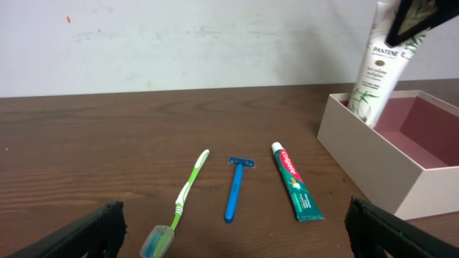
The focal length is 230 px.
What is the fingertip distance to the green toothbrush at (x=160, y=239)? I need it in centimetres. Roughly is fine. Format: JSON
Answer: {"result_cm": 19}
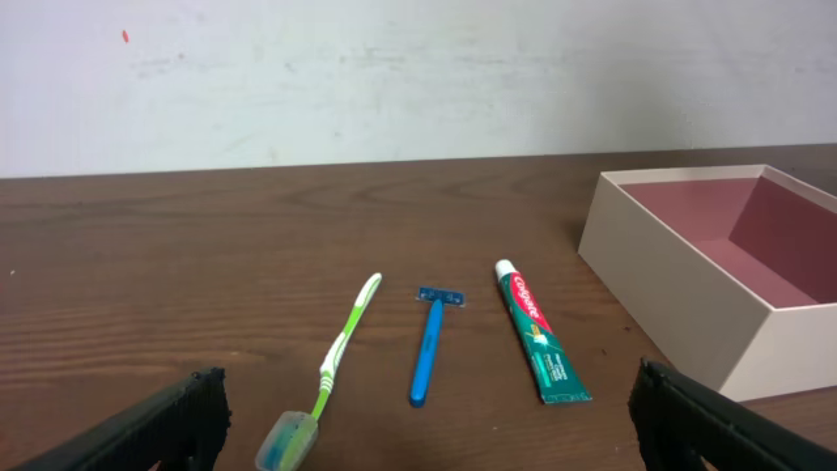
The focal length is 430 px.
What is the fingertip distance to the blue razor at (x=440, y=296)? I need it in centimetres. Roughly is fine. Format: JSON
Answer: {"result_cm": 27}
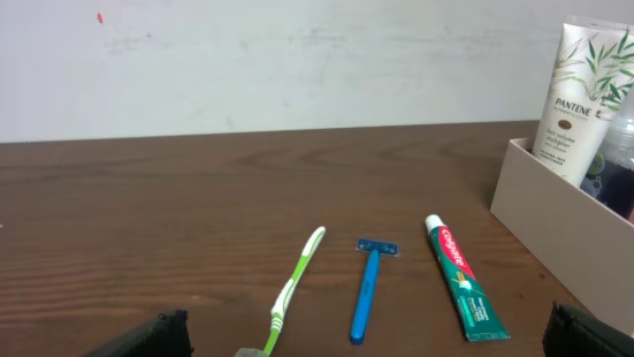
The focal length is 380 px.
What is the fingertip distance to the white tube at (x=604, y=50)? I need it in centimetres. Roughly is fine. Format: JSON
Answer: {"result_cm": 31}
